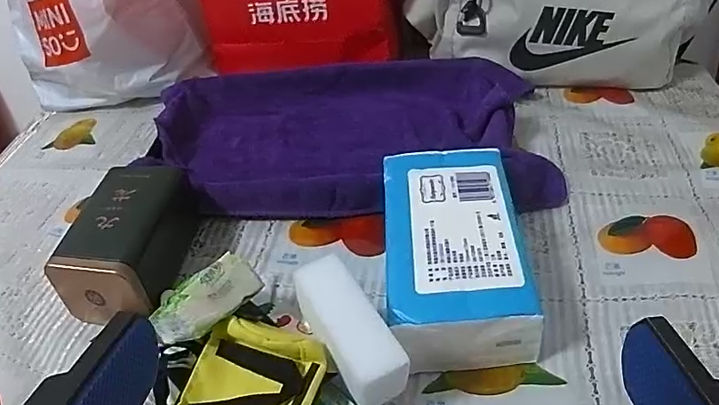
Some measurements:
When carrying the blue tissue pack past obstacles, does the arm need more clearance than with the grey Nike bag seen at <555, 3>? No.
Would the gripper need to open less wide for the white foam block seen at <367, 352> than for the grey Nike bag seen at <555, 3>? Yes.
